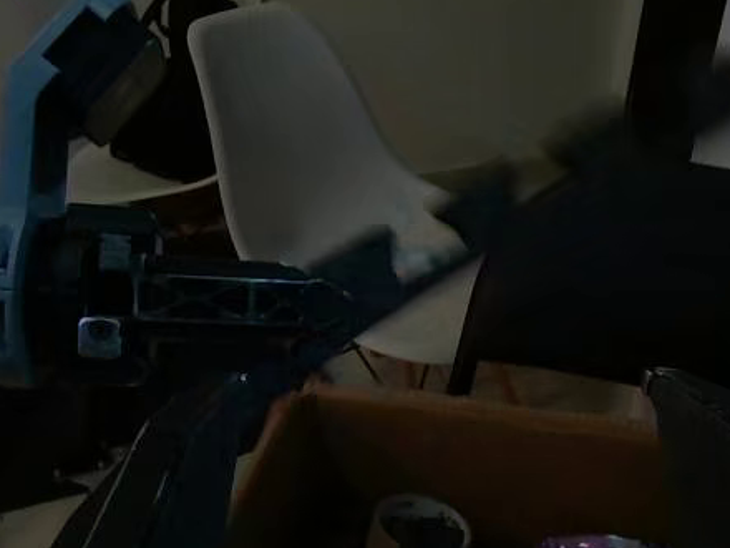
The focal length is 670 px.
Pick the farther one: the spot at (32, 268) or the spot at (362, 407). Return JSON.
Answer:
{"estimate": "spot at (362, 407)"}
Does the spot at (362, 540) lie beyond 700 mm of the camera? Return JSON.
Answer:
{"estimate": false}
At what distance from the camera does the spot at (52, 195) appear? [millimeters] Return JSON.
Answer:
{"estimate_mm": 189}
